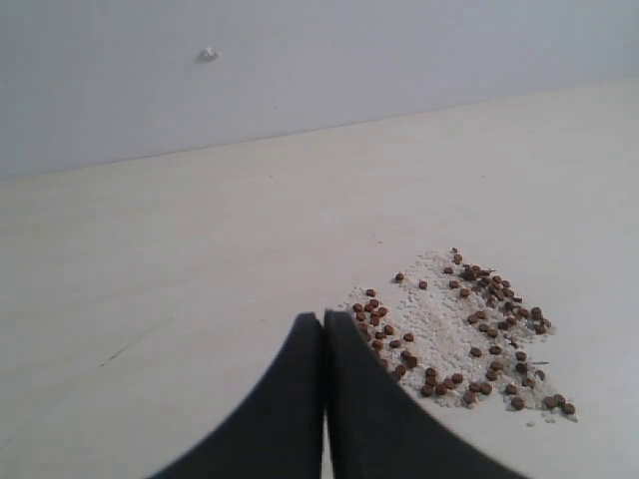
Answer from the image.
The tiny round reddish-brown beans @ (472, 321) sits 0.387 metres from the camera.
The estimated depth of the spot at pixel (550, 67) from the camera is 0.842 metres.
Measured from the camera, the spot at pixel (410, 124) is 0.758 metres away.
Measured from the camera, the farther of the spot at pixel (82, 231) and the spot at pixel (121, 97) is the spot at pixel (121, 97).
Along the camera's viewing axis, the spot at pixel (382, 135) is 0.723 metres out.
